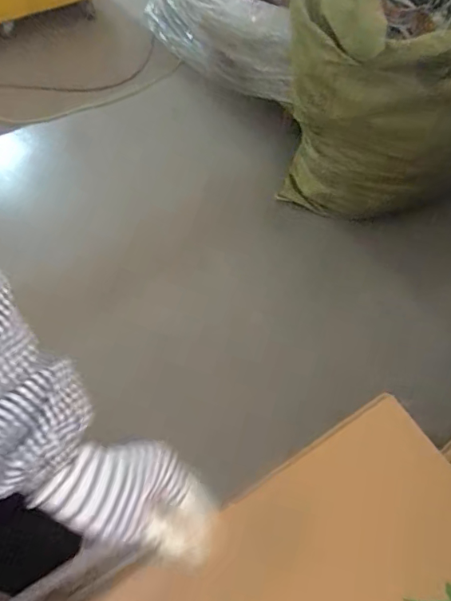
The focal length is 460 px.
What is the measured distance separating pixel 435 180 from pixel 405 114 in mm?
332

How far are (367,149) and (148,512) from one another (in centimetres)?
124.9

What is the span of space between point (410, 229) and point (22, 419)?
154.1 cm

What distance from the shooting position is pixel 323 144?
1.43m

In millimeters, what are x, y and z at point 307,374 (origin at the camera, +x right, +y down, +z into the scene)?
(282, 247, 1575)

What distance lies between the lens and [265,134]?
1850mm

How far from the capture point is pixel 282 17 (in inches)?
61.69

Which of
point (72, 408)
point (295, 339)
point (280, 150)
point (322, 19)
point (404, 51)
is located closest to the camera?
point (72, 408)

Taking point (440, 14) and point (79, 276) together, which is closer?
point (440, 14)

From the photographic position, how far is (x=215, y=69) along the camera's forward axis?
76.53 inches

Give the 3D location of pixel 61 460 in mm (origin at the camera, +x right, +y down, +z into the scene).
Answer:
(-125, 121, 363)

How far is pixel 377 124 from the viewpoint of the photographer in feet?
4.10

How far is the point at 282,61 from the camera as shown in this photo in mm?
1649

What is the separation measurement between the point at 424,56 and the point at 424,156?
331 millimetres

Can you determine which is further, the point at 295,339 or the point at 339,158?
the point at 295,339

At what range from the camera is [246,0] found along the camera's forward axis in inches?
65.76

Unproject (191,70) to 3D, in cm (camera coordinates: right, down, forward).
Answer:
(-15.6, -106.5, 204.0)

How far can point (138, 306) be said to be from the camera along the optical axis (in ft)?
5.58

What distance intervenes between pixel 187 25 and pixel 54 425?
2.09 meters

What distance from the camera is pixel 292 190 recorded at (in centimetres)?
170.3

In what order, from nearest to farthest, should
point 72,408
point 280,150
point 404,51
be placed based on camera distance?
1. point 72,408
2. point 404,51
3. point 280,150

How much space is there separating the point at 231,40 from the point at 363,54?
867mm

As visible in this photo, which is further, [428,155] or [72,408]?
[428,155]
